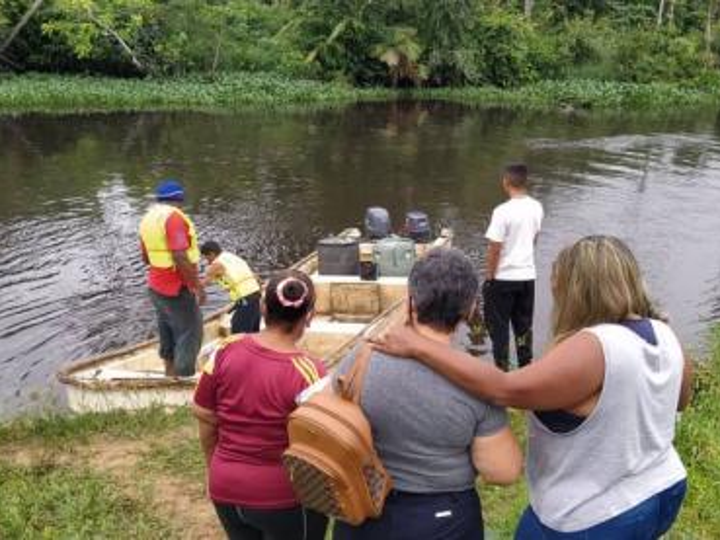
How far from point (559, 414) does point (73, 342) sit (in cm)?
801

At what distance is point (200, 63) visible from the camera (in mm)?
35038

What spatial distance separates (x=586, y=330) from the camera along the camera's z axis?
2538mm

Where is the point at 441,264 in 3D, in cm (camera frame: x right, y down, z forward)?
(24, -2, 264)

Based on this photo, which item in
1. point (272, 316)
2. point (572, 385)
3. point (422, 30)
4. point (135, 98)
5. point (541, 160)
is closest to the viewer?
point (572, 385)

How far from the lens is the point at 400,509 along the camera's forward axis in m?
2.72

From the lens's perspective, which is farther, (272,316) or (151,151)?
(151,151)

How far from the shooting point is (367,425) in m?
2.60

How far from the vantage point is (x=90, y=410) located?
7.10 m

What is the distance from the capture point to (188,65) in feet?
114

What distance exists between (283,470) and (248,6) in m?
39.1

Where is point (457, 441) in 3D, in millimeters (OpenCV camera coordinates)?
(280, 493, 2622)

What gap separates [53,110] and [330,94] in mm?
9164

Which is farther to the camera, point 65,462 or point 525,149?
point 525,149

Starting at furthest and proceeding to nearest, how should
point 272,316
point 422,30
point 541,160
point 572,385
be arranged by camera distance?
point 422,30, point 541,160, point 272,316, point 572,385

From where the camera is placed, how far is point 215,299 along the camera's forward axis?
11.0 meters

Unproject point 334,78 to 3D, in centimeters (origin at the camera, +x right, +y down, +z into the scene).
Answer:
(-93, -716, 3456)

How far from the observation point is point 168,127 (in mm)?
25430

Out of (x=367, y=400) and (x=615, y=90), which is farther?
(x=615, y=90)

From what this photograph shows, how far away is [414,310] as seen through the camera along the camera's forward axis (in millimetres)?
2643

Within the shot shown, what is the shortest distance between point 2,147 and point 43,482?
17.9m

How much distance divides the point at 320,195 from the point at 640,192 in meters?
6.30

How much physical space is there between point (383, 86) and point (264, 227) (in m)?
21.5
